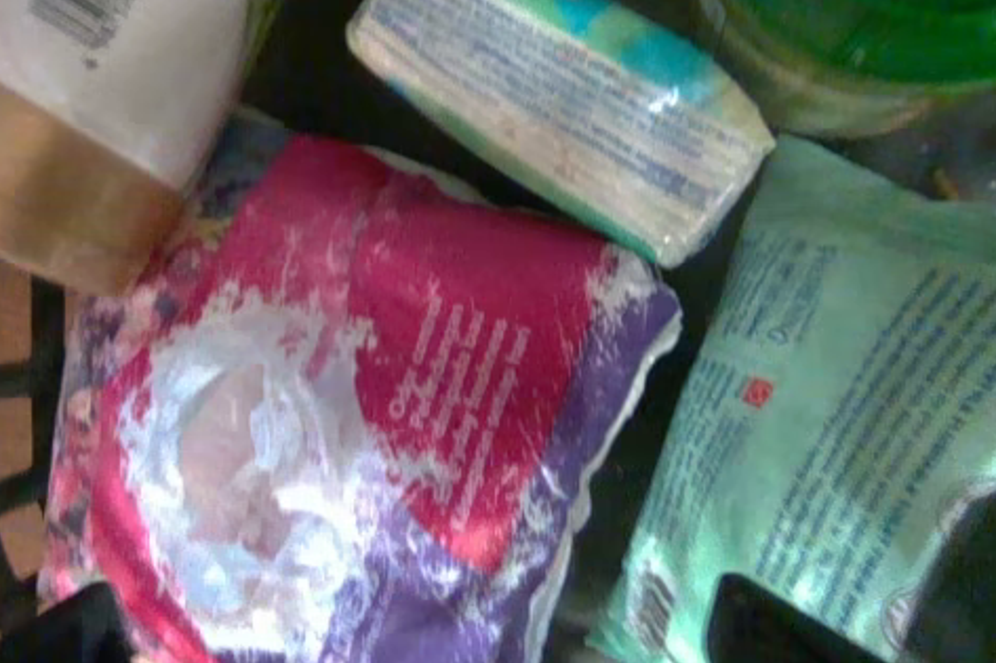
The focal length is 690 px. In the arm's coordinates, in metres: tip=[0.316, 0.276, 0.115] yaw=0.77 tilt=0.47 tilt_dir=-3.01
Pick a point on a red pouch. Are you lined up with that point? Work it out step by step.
Red pouch: at (356, 434)
Spot straight below the gripper: (492, 520)
Offset right in the picture ~ -0.026 m
Offset up in the picture ~ 0.014 m
Picture right, in the arm's axes = (cos(yaw), sin(yaw)) = (cos(0.77), sin(0.77)) = (0.718, 0.696)
Picture up, in the arm's axes = (-sin(yaw), cos(yaw)) = (-0.696, 0.718)
Move = offset right * picture right + offset up * picture up = -0.026 * (0.718, 0.696) + 0.014 * (-0.696, 0.718) = (-0.028, -0.008) m
Target = tip + move = (0.316, 0.276) + (-0.028, -0.008) = (0.288, 0.268) m
Distance to move = sqrt((-0.028)**2 + (-0.008)**2) = 0.029 m
Lined up (within 0.02 m)? 0.029 >= 0.02, so no
